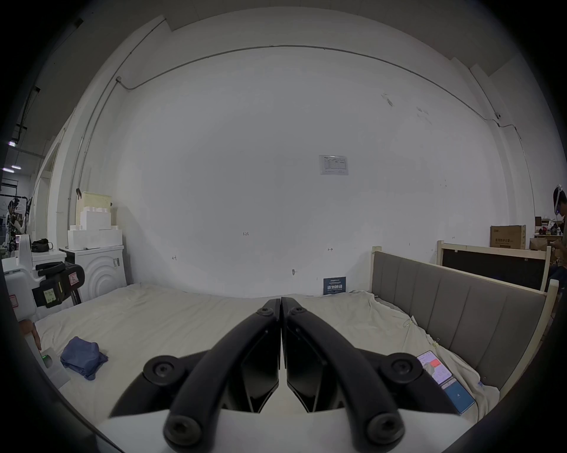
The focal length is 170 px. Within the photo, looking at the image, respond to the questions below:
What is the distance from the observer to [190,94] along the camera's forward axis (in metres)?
1.220

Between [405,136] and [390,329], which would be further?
[405,136]

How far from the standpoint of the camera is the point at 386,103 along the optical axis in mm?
1186

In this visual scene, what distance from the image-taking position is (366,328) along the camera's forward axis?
627mm

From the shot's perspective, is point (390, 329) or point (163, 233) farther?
point (163, 233)

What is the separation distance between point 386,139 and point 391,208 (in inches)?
25.35

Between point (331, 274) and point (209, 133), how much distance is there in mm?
1529

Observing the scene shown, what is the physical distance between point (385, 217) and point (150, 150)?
2.268 meters

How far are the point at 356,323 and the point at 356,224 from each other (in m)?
0.730

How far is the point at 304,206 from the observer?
47.10 inches

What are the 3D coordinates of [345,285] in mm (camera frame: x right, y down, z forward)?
(471, 445, 1183)

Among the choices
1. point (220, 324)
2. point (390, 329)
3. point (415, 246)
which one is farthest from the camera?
point (415, 246)

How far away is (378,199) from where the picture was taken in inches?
46.84

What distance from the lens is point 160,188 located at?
1.211 m

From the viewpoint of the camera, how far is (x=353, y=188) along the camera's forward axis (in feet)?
3.915

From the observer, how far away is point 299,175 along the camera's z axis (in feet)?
3.933

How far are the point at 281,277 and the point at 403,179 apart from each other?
4.318 ft

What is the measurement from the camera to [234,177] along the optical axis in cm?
120.4

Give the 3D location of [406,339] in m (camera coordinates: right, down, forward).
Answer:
(0.499, 0.455, 0.457)

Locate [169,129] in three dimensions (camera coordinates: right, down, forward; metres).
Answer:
(-1.131, -0.960, 1.219)

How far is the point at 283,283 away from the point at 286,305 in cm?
115.5

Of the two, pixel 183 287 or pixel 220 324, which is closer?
pixel 220 324

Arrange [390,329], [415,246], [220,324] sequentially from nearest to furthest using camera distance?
1. [390,329]
2. [220,324]
3. [415,246]
